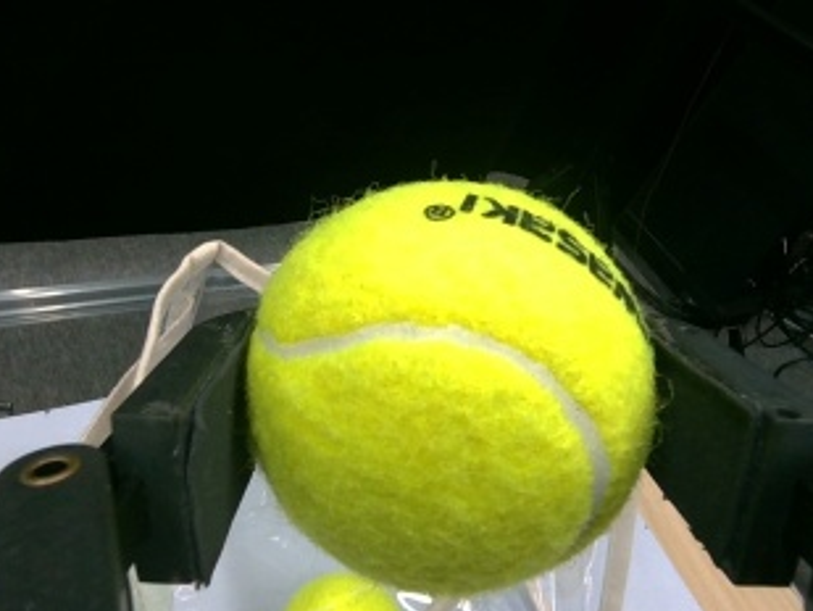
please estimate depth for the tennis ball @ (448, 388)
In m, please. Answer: 0.070 m
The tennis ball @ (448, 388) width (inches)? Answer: 2.3 in
